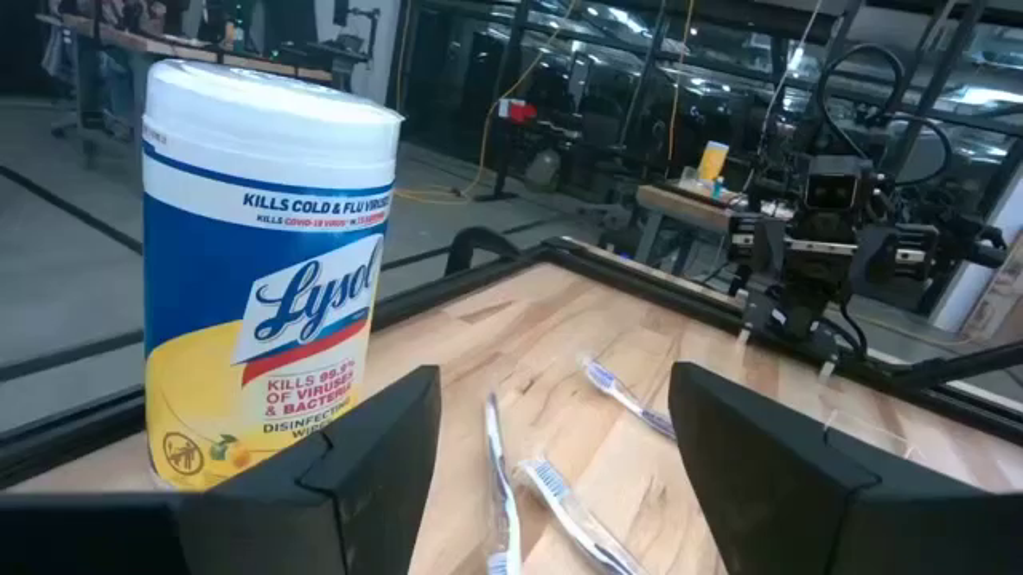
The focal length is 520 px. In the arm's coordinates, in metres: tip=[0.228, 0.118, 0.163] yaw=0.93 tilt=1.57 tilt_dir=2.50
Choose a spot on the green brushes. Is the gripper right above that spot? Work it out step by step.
Green brushes: at (544, 478)
Where the gripper would land: below the image
Gap right in the image ≈ 0.049 m
Gap up in the image ≈ 0.175 m
Image right, in the arm's axes = (cos(yaw), sin(yaw)) = (cos(0.93), sin(0.93)) = (0.598, 0.802)
Image up, in the arm's axes = (-sin(yaw), cos(yaw)) = (-0.802, 0.598)
Move = gap right × image right + gap up × image up = 0.049 × (0.598, 0.802) + 0.175 × (-0.802, 0.598) = (-0.111, 0.144) m
Goal = tip + move = (0.228, 0.118) + (-0.111, 0.144) = (0.117, 0.262) m
Length of the move = √((-0.111)² + 0.144²) = 0.182 m
Lined up (within 0.02 m)? 0.182 ≥ 0.02, so no
